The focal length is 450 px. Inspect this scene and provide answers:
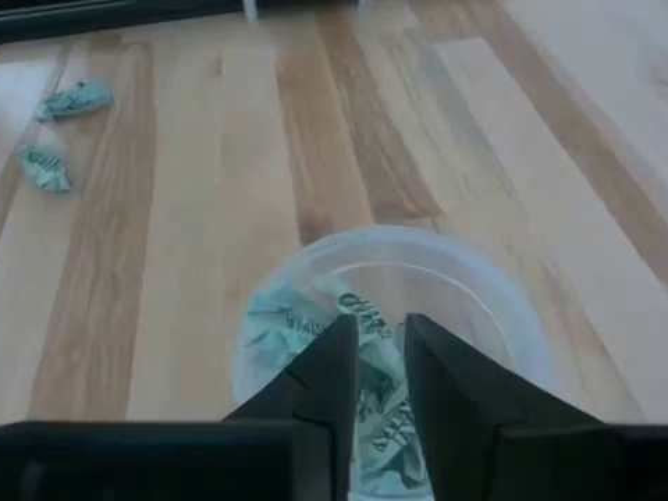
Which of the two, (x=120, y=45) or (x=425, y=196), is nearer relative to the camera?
(x=425, y=196)

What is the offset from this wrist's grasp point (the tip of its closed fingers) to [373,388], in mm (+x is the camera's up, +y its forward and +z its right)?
(-28, 46, 2)

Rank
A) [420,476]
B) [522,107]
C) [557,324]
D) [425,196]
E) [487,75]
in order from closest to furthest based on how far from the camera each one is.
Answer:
[420,476]
[557,324]
[425,196]
[522,107]
[487,75]

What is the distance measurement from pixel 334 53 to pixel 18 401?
32.1 centimetres

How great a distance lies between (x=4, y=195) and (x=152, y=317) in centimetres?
15.4

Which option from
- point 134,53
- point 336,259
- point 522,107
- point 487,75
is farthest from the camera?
point 134,53

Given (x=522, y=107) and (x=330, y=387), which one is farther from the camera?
(x=522, y=107)

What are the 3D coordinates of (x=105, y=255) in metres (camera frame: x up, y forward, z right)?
(-0.003, 0.258, -0.130)

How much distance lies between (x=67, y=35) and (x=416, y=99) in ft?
1.112

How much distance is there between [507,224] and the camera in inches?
9.96

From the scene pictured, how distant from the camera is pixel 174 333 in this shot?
22.5cm

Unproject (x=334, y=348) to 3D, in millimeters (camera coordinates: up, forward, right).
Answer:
(-18, 84, 0)

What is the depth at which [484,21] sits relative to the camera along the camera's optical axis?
15.44 inches

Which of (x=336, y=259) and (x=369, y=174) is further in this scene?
(x=369, y=174)

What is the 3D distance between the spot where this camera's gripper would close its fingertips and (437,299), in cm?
9.3

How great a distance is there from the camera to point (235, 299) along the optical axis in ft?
0.770

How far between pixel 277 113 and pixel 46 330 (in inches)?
7.95

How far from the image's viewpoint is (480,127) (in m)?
0.306

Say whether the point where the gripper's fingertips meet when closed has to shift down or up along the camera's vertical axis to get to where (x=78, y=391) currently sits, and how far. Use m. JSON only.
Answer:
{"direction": "down", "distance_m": 0.046}

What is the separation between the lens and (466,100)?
0.326 meters

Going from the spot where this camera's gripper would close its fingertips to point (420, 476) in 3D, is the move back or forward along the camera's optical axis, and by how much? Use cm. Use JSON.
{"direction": "forward", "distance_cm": 3.2}

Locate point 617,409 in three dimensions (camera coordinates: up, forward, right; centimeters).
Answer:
(-6.8, 18.8, 12.0)

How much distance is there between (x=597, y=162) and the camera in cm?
27.9

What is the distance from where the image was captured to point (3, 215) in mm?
284

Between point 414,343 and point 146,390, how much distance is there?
0.159 meters

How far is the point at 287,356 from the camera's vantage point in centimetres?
15.7

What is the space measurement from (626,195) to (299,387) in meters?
0.266
